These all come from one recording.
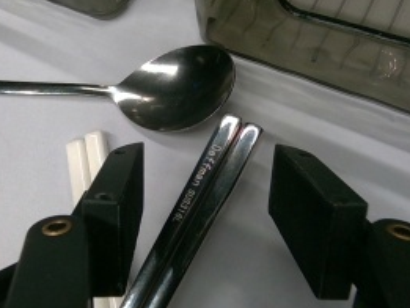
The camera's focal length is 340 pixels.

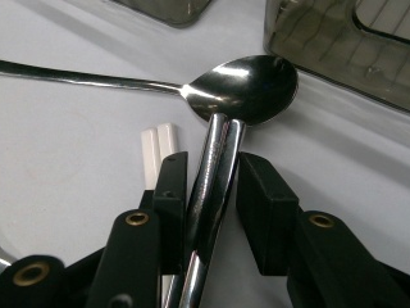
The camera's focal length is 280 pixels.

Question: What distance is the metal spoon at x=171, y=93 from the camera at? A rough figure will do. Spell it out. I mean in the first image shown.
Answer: Twelve centimetres

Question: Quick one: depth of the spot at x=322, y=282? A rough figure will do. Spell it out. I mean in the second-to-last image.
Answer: Seven centimetres

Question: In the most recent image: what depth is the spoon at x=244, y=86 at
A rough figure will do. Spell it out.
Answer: Twelve centimetres

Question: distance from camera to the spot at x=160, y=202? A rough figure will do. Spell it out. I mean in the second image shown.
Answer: Seven centimetres

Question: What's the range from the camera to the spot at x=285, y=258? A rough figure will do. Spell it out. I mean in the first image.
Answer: Eleven centimetres

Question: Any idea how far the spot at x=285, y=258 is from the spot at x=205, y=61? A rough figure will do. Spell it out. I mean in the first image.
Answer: Seven centimetres

